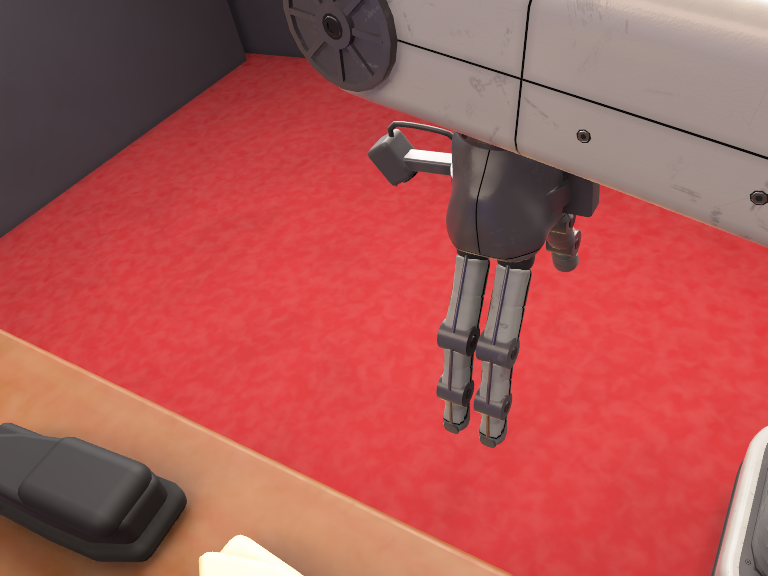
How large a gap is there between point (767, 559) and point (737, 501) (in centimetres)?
14.2

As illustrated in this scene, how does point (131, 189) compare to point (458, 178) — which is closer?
point (458, 178)

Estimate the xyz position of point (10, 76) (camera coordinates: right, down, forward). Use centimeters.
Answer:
(-150.1, -85.0, 262.7)

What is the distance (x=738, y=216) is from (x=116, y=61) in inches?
129.70

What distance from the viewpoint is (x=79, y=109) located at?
290.9cm

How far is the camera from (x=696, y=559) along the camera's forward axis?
132.2cm

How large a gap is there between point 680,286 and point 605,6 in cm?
188.5

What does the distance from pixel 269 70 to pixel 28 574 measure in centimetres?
321.5

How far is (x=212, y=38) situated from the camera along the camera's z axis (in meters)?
3.441

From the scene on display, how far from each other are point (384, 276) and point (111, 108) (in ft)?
5.762

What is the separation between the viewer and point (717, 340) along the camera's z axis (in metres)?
1.704

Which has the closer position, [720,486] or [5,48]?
[720,486]

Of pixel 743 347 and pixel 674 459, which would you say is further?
pixel 743 347

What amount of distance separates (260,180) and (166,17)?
1127 millimetres

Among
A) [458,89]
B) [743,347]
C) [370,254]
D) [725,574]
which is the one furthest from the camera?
[370,254]

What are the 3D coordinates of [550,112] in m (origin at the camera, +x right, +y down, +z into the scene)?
(0.046, -0.049, 0.182)

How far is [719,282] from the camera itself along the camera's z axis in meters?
1.848

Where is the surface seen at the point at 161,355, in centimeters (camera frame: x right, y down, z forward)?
(-69.6, 21.1, 204.6)

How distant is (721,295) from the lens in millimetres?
1812

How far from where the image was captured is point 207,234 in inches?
97.95

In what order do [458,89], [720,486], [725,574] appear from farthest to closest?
1. [720,486]
2. [725,574]
3. [458,89]

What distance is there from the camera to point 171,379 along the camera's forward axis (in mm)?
1961

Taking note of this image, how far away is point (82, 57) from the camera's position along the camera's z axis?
286.3cm
